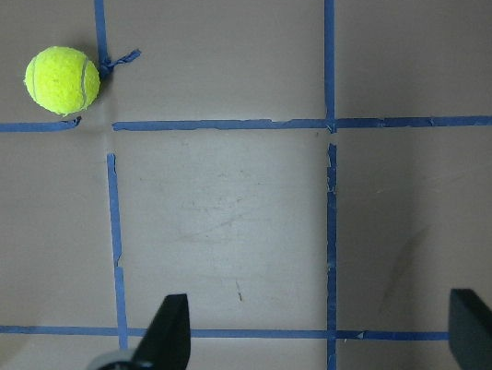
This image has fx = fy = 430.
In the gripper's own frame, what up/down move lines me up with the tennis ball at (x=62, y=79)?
9.8 cm up

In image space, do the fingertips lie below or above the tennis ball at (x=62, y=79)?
below

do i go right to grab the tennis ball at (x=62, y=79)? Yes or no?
no

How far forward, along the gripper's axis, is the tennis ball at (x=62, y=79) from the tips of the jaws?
25.2 cm

